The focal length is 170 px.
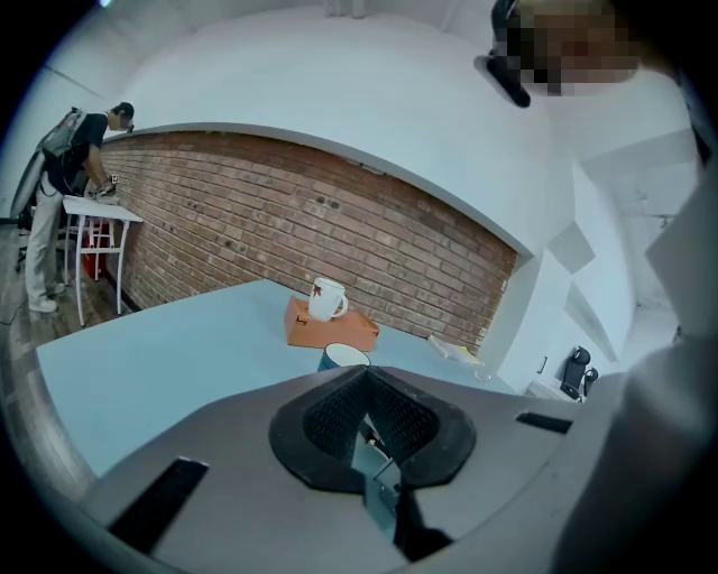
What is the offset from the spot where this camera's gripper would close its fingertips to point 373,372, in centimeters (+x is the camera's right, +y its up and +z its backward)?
(0.0, -0.1, 1.2)

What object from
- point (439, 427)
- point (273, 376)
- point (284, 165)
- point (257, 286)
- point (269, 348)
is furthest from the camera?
point (284, 165)

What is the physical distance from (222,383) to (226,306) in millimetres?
261

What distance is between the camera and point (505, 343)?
689mm

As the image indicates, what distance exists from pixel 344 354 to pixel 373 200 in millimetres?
686

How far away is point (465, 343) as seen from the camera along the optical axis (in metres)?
0.835

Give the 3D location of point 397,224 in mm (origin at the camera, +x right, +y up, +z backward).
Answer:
(175, 283, -740)

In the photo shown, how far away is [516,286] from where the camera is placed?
736 mm

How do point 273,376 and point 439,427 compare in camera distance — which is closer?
point 439,427

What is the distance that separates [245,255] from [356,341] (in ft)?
2.266

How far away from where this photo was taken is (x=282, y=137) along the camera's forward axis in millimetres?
596

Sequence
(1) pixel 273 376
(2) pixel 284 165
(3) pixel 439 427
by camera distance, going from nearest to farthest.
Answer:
1. (3) pixel 439 427
2. (1) pixel 273 376
3. (2) pixel 284 165

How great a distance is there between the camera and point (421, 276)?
0.776 m

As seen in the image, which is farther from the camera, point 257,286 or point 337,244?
point 337,244

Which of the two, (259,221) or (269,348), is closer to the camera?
(269,348)

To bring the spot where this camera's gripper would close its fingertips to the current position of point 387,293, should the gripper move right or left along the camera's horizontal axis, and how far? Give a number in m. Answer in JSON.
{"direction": "right", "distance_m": 0.123}

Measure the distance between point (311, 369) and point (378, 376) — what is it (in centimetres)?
26.4

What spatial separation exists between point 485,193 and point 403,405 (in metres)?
0.892

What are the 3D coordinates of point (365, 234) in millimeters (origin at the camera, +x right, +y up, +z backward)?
(26, 231, -740)

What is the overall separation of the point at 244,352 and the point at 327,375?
270 mm

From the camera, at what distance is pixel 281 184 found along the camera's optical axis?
692 mm

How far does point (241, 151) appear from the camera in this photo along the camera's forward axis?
650mm

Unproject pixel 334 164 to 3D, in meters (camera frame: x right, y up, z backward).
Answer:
(-0.115, 0.572, -0.688)

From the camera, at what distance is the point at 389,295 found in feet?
2.560

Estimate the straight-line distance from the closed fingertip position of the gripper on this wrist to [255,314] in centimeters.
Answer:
41.9

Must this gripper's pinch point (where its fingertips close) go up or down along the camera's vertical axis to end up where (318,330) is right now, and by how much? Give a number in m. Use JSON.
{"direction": "down", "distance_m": 0.047}

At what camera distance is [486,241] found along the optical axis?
0.766m
